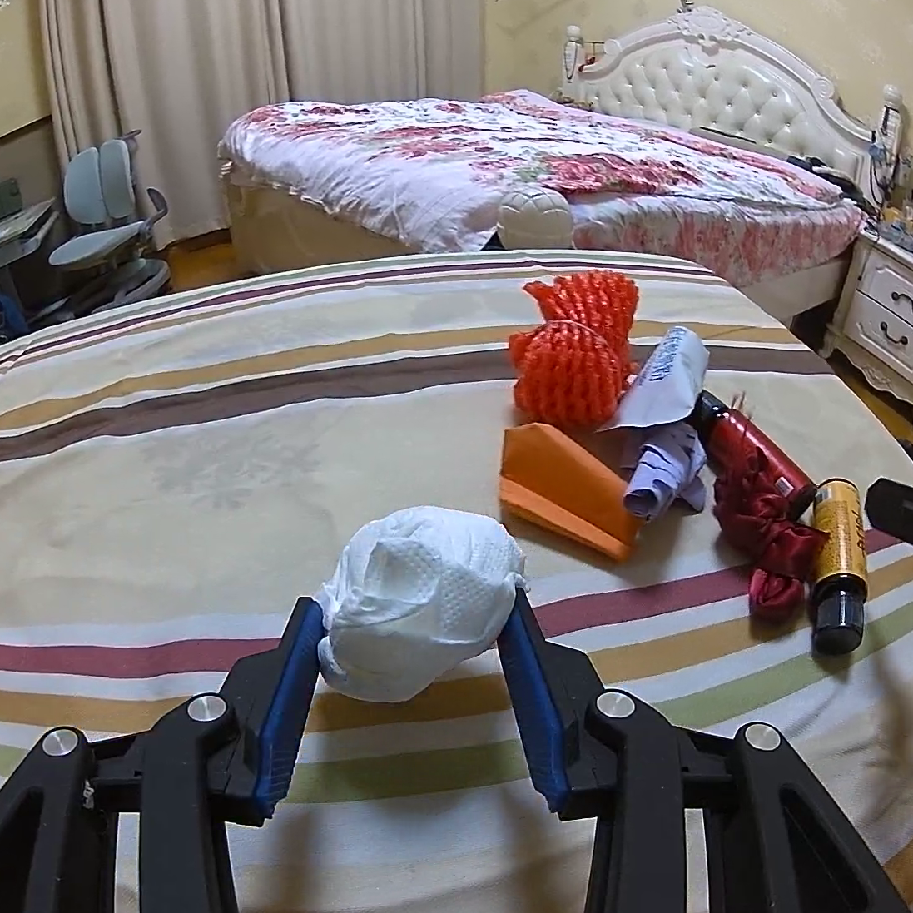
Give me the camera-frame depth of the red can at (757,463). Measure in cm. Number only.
16.4

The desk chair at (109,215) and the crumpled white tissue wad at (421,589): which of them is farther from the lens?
desk chair

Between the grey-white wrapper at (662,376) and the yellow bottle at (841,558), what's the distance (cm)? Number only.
10.5

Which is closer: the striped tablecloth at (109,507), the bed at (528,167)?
striped tablecloth

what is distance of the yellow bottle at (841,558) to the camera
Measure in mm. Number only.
130

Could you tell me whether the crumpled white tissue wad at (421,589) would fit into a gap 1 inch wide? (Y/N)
N

